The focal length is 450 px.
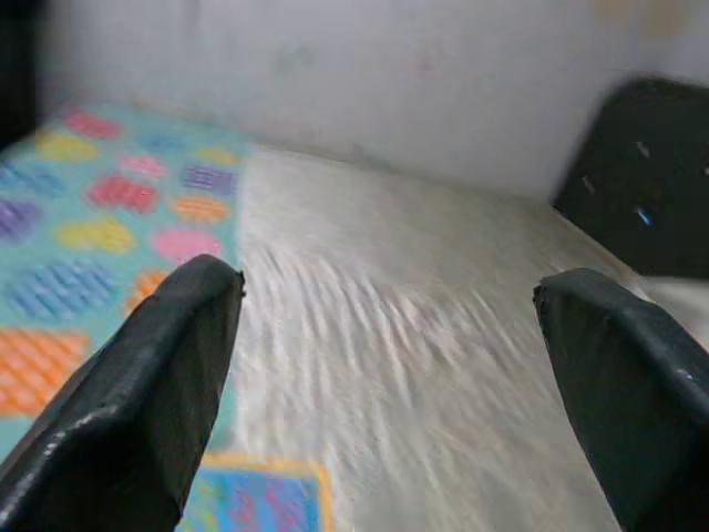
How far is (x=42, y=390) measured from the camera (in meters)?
0.47

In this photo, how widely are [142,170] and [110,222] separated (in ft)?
0.75

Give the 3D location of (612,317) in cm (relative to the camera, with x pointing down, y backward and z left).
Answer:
(1.0, -7.5, -4.3)

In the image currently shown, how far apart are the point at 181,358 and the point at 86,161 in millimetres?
1030

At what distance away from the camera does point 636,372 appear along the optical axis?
2.71 inches

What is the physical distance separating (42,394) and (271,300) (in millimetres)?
317

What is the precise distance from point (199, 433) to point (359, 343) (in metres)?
0.60

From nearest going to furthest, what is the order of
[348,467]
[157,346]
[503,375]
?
[157,346], [348,467], [503,375]

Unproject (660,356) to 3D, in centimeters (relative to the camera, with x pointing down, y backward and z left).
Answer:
(1.4, -6.6, -4.5)

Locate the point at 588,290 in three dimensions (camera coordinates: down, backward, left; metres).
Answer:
(0.006, -0.085, -0.044)

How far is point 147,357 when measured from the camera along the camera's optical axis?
2.45 inches

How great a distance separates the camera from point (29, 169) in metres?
0.84

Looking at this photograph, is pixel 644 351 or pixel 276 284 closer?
pixel 644 351

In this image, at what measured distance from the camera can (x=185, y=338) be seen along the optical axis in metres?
0.07

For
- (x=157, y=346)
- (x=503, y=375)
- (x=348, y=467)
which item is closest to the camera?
(x=157, y=346)

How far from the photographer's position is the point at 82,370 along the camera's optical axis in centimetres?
6.1

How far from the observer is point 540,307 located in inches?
4.02

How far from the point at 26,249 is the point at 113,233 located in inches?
4.88

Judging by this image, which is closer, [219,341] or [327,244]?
[219,341]

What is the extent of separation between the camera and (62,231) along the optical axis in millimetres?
720

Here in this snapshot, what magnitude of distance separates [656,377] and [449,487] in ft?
1.70

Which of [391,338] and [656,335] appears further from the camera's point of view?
[391,338]

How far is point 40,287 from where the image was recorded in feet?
1.98
